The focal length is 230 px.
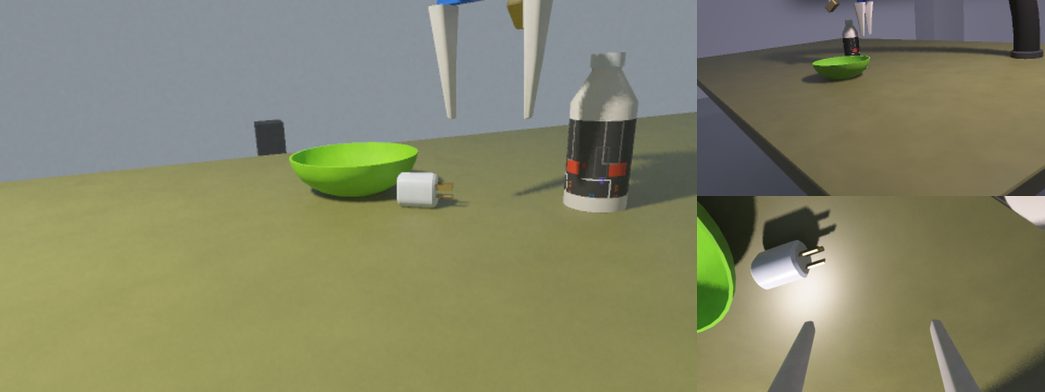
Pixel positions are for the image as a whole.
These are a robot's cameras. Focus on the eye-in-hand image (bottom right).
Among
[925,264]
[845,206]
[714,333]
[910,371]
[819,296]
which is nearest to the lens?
[845,206]

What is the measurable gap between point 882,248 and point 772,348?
206 millimetres

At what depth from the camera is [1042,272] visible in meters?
0.239

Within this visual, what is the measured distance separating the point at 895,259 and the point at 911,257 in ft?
0.055

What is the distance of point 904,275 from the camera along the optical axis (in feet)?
0.774

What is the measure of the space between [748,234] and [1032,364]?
0.417 meters

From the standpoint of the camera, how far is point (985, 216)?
0.654ft

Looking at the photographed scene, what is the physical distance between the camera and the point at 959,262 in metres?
0.228

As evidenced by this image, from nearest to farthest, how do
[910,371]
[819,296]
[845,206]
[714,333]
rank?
[845,206], [819,296], [714,333], [910,371]

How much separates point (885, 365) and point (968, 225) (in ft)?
0.736

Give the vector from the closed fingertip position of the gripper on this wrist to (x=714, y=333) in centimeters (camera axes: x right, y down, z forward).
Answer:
(-19.6, 3.0, 14.5)

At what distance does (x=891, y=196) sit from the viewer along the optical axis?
187 millimetres

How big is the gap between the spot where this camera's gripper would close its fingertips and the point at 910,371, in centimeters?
23.9

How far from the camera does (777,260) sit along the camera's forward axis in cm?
18.3

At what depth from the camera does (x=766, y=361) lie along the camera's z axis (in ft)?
1.056

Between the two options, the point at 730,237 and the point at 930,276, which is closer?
the point at 730,237

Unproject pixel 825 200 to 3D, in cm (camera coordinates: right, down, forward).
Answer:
(-3.8, -7.7, 18.7)

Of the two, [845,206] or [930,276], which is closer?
[845,206]

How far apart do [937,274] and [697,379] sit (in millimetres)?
384

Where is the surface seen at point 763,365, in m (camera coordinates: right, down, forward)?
(-0.157, 0.104, 0.328)

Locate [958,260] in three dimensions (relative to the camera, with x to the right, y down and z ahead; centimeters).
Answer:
(8.8, -3.4, 22.6)

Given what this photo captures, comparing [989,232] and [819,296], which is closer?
[989,232]

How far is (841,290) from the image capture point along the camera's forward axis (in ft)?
0.807

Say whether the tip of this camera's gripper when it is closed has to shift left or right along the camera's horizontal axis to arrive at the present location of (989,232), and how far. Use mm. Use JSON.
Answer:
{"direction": "right", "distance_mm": 109}

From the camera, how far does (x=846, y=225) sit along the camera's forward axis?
201 mm

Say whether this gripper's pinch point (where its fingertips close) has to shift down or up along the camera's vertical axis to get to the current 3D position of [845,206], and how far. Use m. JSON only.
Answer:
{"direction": "up", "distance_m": 0.092}

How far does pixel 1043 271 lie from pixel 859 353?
0.785 feet
